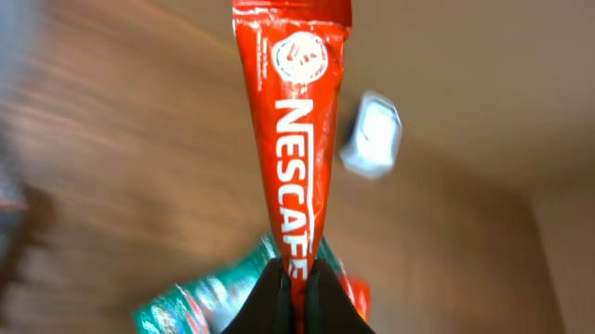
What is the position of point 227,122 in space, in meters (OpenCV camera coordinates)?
(-0.117, -0.075, 0.498)

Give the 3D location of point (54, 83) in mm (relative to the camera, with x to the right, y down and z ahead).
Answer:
(-319, -112, 390)

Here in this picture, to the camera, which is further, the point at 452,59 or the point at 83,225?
the point at 452,59

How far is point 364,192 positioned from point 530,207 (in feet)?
2.237

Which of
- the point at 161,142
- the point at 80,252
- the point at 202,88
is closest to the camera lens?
the point at 80,252

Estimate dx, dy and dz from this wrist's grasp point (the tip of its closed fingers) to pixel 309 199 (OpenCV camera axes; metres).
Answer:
(0.004, -0.026, -0.017)

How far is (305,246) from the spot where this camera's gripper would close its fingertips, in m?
0.020

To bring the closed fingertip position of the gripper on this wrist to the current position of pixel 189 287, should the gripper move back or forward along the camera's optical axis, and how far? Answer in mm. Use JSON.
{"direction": "forward", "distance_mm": 269}

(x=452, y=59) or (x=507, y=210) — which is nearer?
(x=452, y=59)

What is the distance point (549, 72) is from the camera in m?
0.534

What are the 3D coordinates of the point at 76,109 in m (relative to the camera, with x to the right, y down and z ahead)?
(-0.291, -0.077, 0.392)

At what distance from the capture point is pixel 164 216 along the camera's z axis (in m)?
0.398

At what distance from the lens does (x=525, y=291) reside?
0.754m

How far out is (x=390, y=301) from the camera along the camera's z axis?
532mm

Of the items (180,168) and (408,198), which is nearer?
(180,168)

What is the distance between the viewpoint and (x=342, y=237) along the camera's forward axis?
0.531 m

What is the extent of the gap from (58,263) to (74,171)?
10.9 centimetres

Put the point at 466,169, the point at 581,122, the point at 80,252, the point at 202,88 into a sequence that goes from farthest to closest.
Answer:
the point at 466,169 → the point at 581,122 → the point at 202,88 → the point at 80,252

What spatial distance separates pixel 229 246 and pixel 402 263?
34.1 cm

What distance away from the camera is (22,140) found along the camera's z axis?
35.2cm

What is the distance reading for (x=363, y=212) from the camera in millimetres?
575

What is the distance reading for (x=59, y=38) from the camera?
413 mm

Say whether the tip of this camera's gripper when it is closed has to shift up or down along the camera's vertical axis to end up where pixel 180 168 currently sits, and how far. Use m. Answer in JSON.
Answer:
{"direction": "up", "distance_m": 0.033}

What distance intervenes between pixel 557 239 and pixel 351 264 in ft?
2.503

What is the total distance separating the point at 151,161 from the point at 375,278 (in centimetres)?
41.4

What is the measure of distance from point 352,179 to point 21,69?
525 millimetres

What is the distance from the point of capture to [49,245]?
330mm
